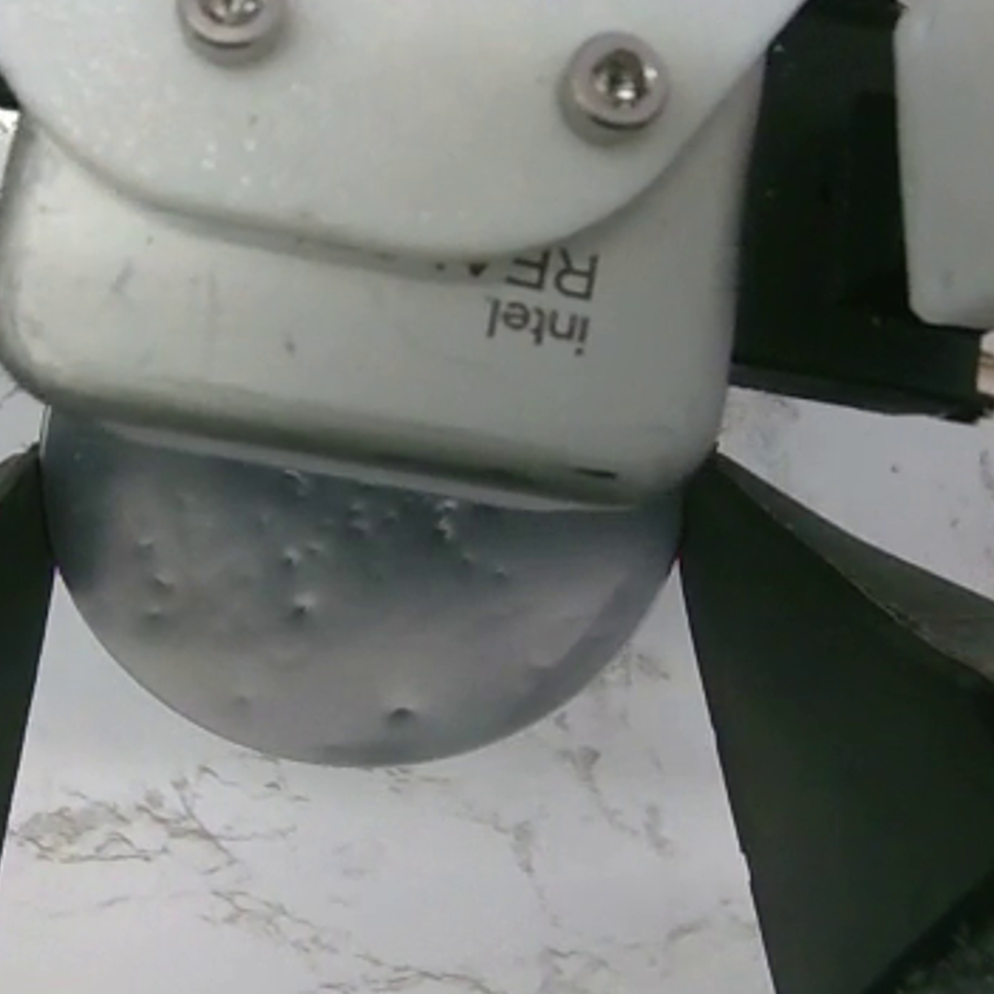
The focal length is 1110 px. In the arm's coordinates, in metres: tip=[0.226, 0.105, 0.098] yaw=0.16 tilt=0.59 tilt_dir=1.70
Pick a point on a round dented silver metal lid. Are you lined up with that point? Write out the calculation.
Round dented silver metal lid: at (341, 621)
Spot straight below the gripper: (368, 494)
Gap right in the image: about -0.003 m
Gap up in the image: about -0.014 m
Image right, in the arm's axes = (cos(yaw), sin(yaw)) = (cos(0.16), sin(0.16)) = (0.987, 0.159)
Image up, in the arm's axes = (-sin(yaw), cos(yaw)) = (-0.159, 0.987)
Move = gap right * image right + gap up * image up = -0.003 * (0.987, 0.159) + (-0.014) * (-0.159, 0.987) = (-0.001, -0.014) m
Goal = tip + move = (0.226, 0.105) + (-0.001, -0.014) = (0.225, 0.091) m
Distance to move = sqrt((-0.001)^2 + (-0.014)^2) = 0.014 m
Lined up (within 0.02 m)? 0.014 < 0.02, so yes
